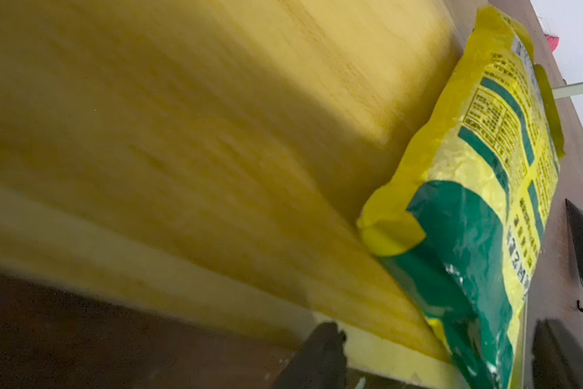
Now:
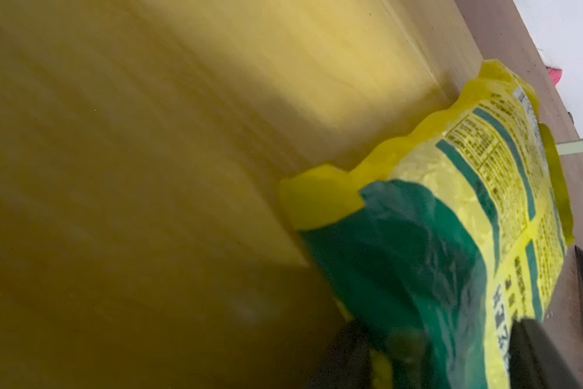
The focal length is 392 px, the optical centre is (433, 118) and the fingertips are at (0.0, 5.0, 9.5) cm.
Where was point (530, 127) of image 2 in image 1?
[528, 77]
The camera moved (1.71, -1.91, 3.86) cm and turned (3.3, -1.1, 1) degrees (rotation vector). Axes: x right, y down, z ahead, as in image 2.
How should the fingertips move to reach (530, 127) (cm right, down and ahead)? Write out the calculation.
In image 1: (528, 77)
Lens distortion: small, but non-square pixels can throw off triangulation
Depth ≈ 16.2 cm
Right of the camera = (x - centre x) · depth / focal length = (530 - 433) · 16.2 / 392 = 4.0 cm
Down from the camera = (y - centre y) · depth / focal length = (127 - 118) · 16.2 / 392 = 0.4 cm
Offset = (right, down, depth) - fingertips = (4.0, 0.4, 16.2) - (0.0, 5.0, 9.5) = (4.0, -4.6, 6.7) cm
Would closing now pinch that exact spot? no
